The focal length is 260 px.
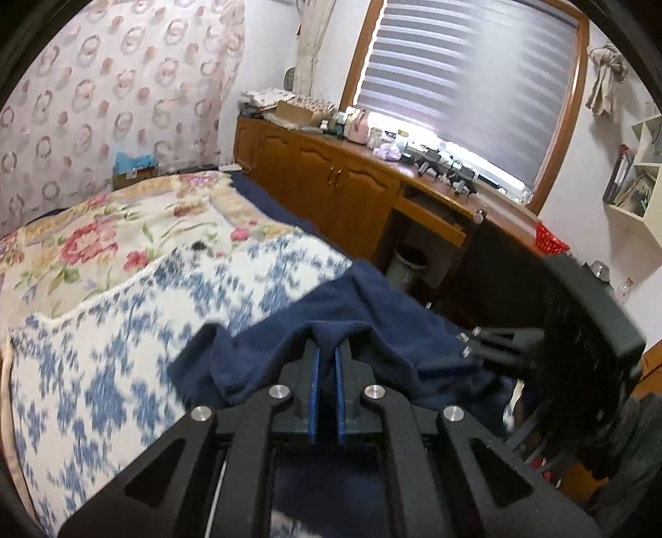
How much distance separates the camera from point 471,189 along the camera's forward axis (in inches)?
46.13

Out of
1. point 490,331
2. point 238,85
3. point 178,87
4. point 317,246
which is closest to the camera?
point 490,331

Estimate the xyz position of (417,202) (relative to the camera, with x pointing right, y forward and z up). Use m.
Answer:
(0.442, 1.183, 0.365)

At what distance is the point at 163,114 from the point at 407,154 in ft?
5.581

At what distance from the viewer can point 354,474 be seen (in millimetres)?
155

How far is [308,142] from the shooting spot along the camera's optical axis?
1.413 metres

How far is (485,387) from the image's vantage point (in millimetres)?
227

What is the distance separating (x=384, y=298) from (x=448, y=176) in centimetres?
125.1

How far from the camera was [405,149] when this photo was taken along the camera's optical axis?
1378mm

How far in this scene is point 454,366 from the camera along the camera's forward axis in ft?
0.602

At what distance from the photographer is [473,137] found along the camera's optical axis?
1199mm

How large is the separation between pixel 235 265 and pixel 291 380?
271 mm

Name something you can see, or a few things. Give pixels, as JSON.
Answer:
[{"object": "window blind", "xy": [467, 79]}]

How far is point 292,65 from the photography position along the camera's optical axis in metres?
1.704

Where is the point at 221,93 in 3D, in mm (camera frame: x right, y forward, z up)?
(-821, 1461, 1399)

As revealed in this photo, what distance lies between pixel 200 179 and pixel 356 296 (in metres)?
1.197

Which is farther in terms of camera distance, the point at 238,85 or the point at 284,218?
the point at 238,85

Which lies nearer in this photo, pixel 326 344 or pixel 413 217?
pixel 326 344
